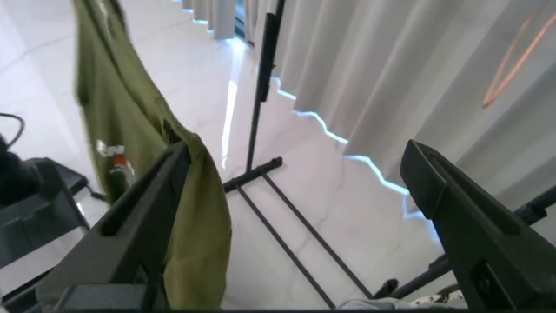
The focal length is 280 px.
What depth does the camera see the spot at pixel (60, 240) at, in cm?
50.8 cm.
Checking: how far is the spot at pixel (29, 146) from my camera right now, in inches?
47.1 in.
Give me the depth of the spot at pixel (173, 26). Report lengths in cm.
208.1 cm.
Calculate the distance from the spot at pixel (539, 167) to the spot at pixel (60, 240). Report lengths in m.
1.286 m.
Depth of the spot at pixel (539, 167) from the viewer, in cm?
86.7 cm.
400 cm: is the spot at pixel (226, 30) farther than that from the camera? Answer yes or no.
No.
